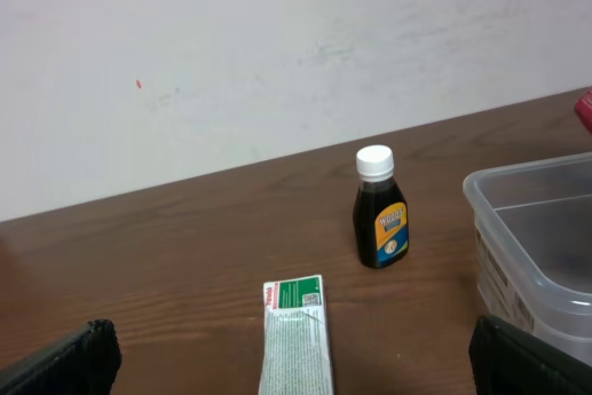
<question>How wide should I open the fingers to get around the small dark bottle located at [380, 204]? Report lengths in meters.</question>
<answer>0.05 m</answer>
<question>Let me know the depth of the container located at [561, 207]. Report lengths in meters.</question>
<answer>0.28 m</answer>
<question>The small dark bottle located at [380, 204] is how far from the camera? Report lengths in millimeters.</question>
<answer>315 mm</answer>
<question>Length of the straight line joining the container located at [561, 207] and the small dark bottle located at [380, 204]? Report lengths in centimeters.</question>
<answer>13 cm</answer>
